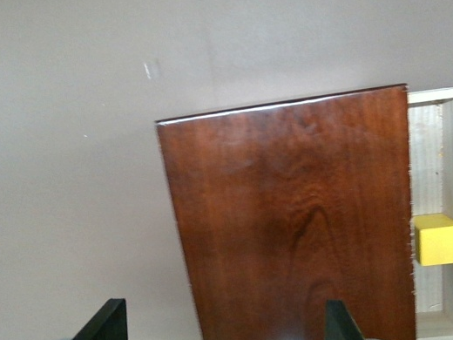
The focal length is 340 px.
[request] Align with the drawer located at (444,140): left or right?
[reply] right
[request] how much further forward from fingertips to the block
Roughly is fine.
[reply] 24 centimeters
[request] Does the block lie left or right of the jaws?
[reply] right
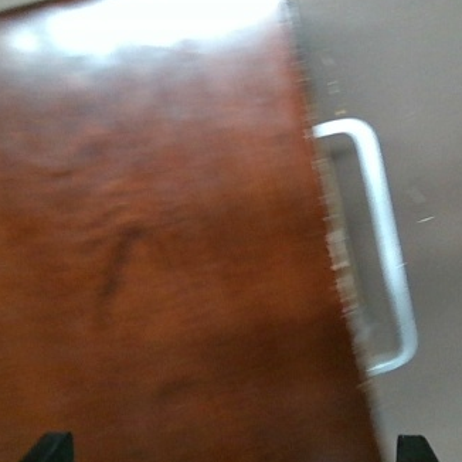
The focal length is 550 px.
[request] Align with the handle located at (381,250): left or right?
[reply] right
[request] how much further forward from fingertips to the handle located at (381,250)
Roughly is fine.
[reply] 34 centimeters
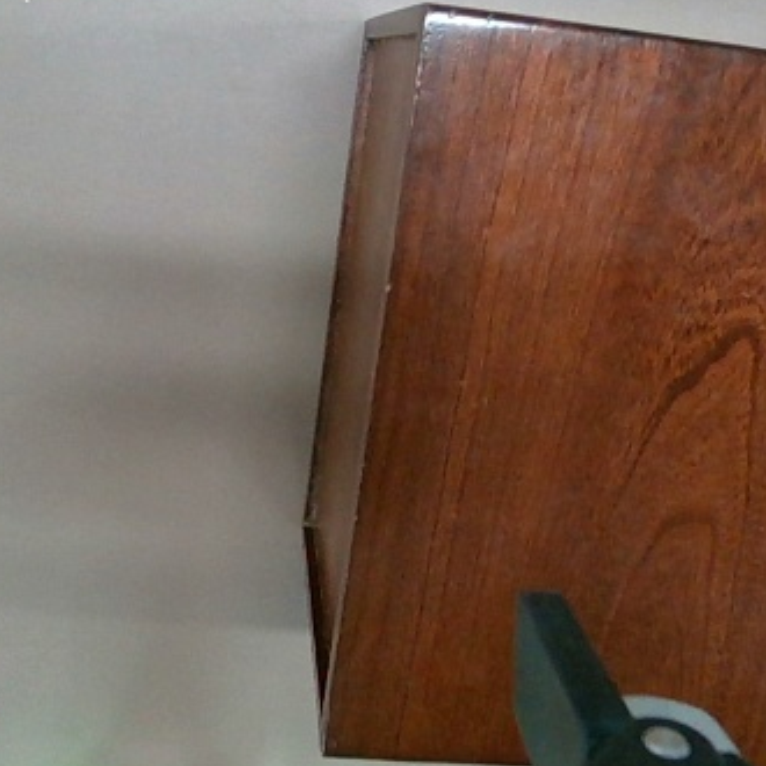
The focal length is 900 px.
[request] Align with the box located at (662,405): left or right?
[reply] right
[request] how much further forward from fingertips to the box located at (662,405)
Roughly is fine.
[reply] 22 centimeters
